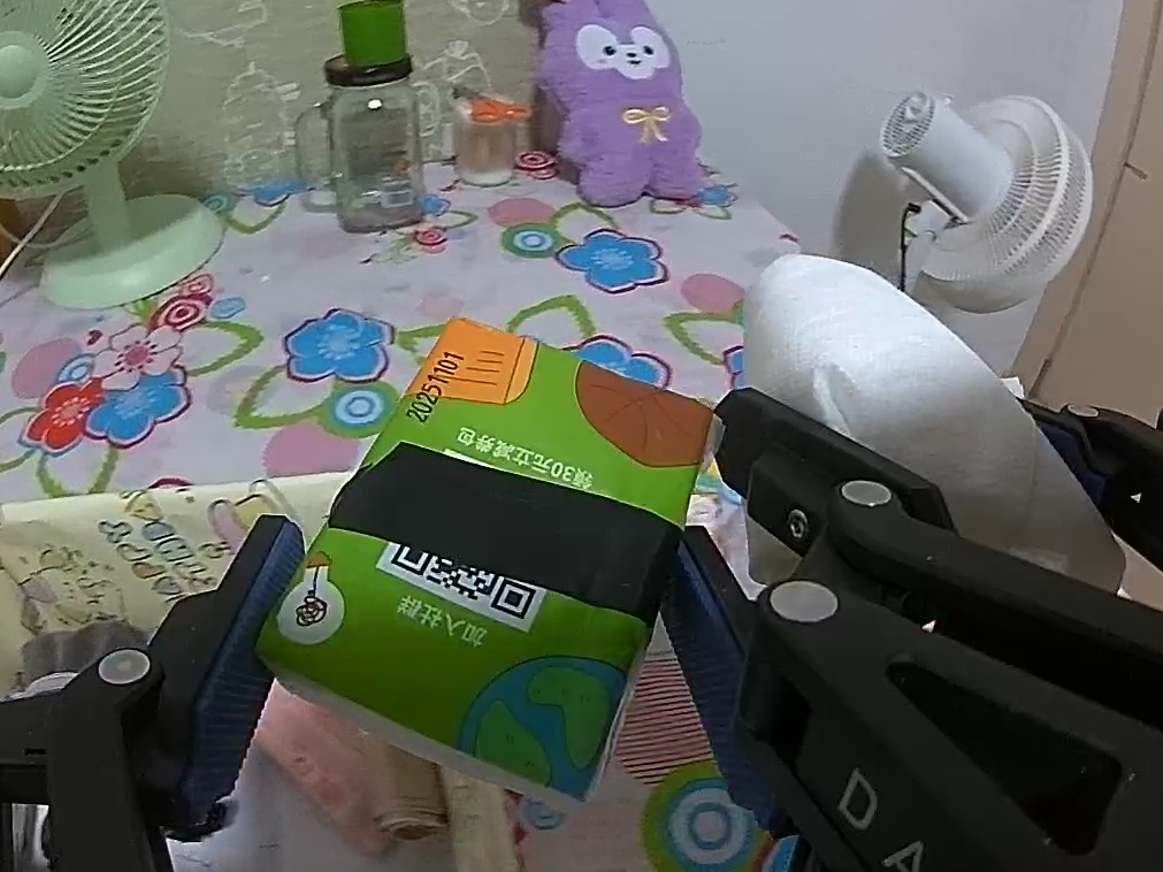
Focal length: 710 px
Q: I'm wondering whether the green tissue pack is less wide than 100 mm. Answer yes or no.
A: yes
Q: what depth is the green tissue pack at
A: ~94 mm
Q: Depth reading at the mint-green desk fan?
A: ~340 mm
Q: Please report the distance between the lens and the flower-printed cloth.
A: ~445 mm
